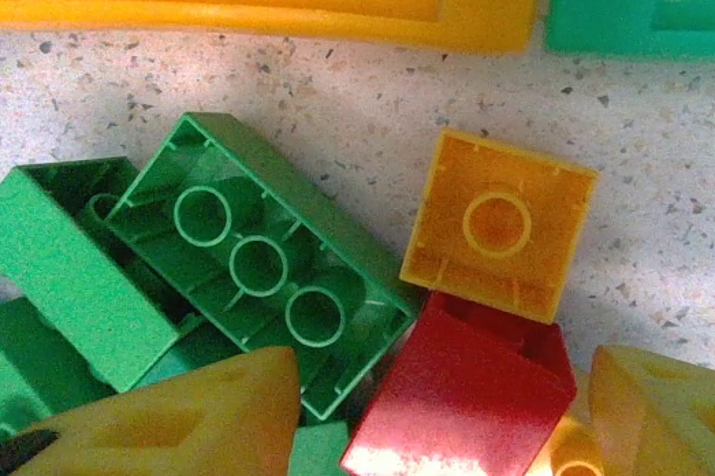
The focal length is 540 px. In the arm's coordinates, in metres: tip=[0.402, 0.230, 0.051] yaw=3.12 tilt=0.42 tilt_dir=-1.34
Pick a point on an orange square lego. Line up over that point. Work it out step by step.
Orange square lego: at (501, 226)
Going straight down, the gripper lands at: (447, 359)
Offset right in the image ~ 0.010 m
Offset up in the image ~ 0.023 m
Image right, in the arm's axes = (cos(yaw), sin(yaw)) = (cos(3.12), sin(3.12)) = (-1.000, 0.022)
Image up, in the arm's axes = (-sin(yaw), cos(yaw)) = (-0.022, -1.000)
Move = offset right * image right + offset up * image up = 0.010 * (-1.000, 0.022) + 0.023 * (-0.022, -1.000) = (-0.011, -0.023) m
Target = tip + move = (0.402, 0.230) + (-0.011, -0.023) = (0.391, 0.207) m
Length of the move = sqrt((-0.011)**2 + (-0.023)**2) = 0.025 m
Already lined up (within 0.02 m)? 0.025 >= 0.02, so no
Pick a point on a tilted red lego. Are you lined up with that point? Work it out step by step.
Tilted red lego: at (468, 402)
Going straight down, the gripper lands at: (447, 359)
Offset right in the image ~ 0.003 m
Offset up in the image ~ -0.009 m
Image right, in the arm's axes = (cos(yaw), sin(yaw)) = (cos(3.12), sin(3.12)) = (-1.000, 0.022)
Image up, in the arm's axes = (-sin(yaw), cos(yaw)) = (-0.022, -1.000)
Move = offset right * image right + offset up * image up = 0.003 * (-1.000, 0.022) + (-0.009) * (-0.022, -1.000) = (-0.003, 0.009) m
Target = tip + move = (0.402, 0.230) + (-0.003, 0.009) = (0.399, 0.239) m
Length of the move = sqrt((-0.003)**2 + 0.009**2) = 0.009 m
Lined up (within 0.02 m)? 0.009 < 0.02, so yes
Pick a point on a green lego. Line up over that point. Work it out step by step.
Green lego: at (257, 259)
Going straight down, the gripper lands at: (447, 359)
Offset right in the image ~ -0.042 m
Offset up in the image ~ 0.015 m
Image right, in the arm's axes = (cos(yaw), sin(yaw)) = (cos(3.12), sin(3.12)) = (-1.000, 0.022)
Image up, in the arm's axes = (-sin(yaw), cos(yaw)) = (-0.022, -1.000)
Move = offset right * image right + offset up * image up = -0.042 * (-1.000, 0.022) + 0.015 * (-0.022, -1.000) = (0.042, -0.016) m
Target = tip + move = (0.402, 0.230) + (0.042, -0.016) = (0.444, 0.214) m
Length of the move = sqrt(0.042**2 + (-0.016)**2) = 0.045 m
Already lined up (within 0.02 m)? 0.045 >= 0.02, so no
